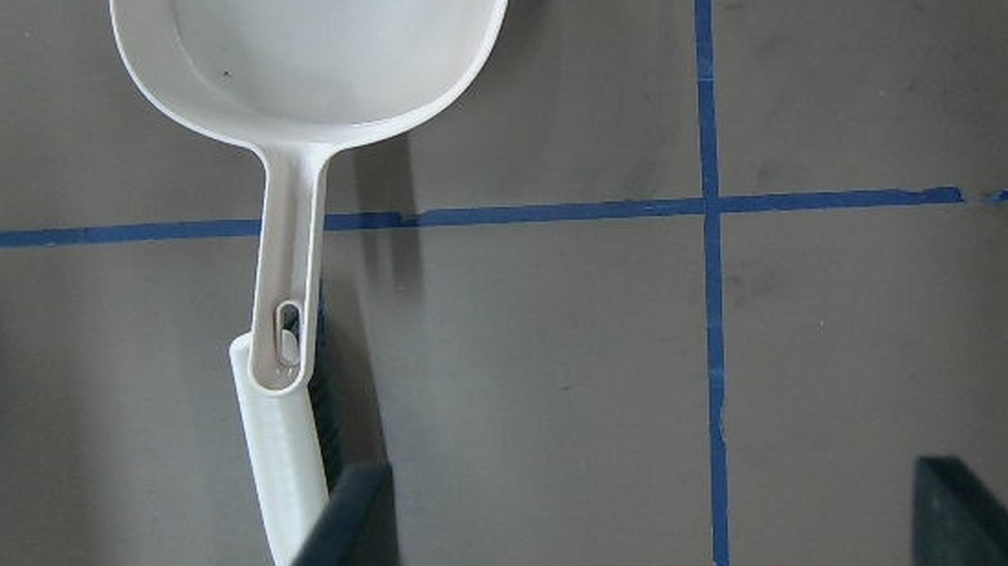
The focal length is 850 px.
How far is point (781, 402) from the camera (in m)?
0.522
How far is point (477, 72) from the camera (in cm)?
47.0
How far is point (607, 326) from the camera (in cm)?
52.0
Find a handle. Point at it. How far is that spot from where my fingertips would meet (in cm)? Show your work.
Where the fingertips would meet: pixel (651, 484), depth ≈ 16.0 cm
Handle: pixel (295, 176), depth ≈ 45.1 cm
Forward = object depth - fingertip depth = 45.1 - 16.0 = 29.1 cm
Right of the fingertips ≈ -16.9 cm
Down from the fingertips ≈ -5.5 cm
Straight-line distance = √(forward² + right² + down²) = √(29.1² + (-16.9)² + (-5.5)²) = 34.1 cm
